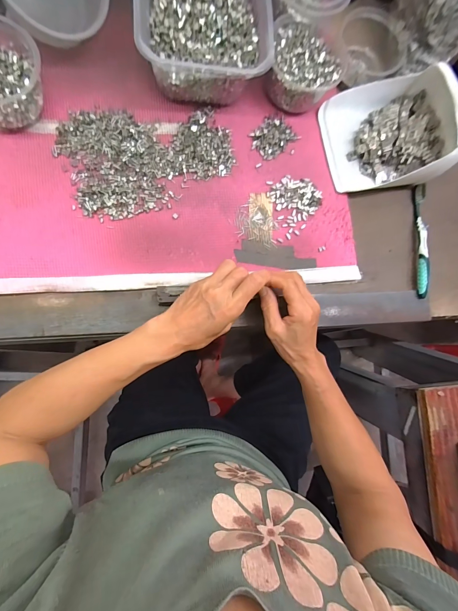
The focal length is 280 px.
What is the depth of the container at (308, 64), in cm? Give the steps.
Edges: (289, 15), (290, 114)
Real size ≈ 14.5 cm
Size in the image = √((290 − 289)² + (114 − 15)²) = 99 px
Depth = focal length × real size / size in the image = 280 × 14.5 / 99 = 41.0 cm
